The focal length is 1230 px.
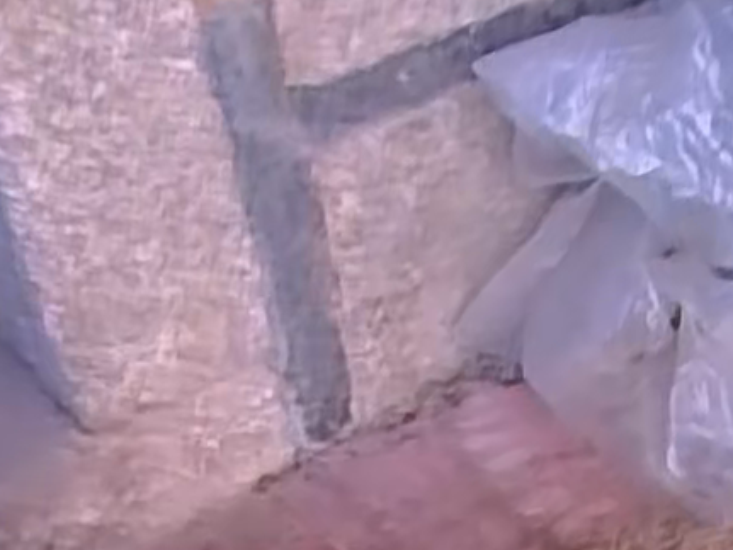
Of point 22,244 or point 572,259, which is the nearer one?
point 22,244

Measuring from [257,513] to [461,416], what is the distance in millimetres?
128

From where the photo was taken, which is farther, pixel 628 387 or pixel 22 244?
pixel 628 387

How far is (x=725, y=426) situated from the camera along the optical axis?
2.042 feet

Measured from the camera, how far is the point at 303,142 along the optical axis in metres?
0.605

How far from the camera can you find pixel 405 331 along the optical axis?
69.0cm

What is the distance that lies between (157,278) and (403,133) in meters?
0.152

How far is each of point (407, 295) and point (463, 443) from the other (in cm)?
8.8

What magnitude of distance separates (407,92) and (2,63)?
215 mm

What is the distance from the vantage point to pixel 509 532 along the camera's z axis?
61.4 cm

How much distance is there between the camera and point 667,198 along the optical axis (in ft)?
2.087

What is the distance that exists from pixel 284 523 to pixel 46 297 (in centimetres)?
17.7

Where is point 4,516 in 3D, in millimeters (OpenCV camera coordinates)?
(-168, 112, 583)

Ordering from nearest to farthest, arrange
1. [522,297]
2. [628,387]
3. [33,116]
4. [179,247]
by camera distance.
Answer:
[33,116] < [179,247] < [628,387] < [522,297]

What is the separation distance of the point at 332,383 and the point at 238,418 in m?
0.058

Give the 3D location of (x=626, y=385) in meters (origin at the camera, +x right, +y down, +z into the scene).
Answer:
(0.141, 0.060, 0.656)

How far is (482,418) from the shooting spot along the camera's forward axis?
69.6cm

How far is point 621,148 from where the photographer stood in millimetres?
614

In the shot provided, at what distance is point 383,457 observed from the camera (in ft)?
2.226

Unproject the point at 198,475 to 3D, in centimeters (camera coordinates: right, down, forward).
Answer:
(-8.7, 10.4, 64.5)

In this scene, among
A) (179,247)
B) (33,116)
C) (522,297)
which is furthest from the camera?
(522,297)

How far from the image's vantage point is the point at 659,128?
0.616 metres

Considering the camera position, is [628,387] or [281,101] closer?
[281,101]
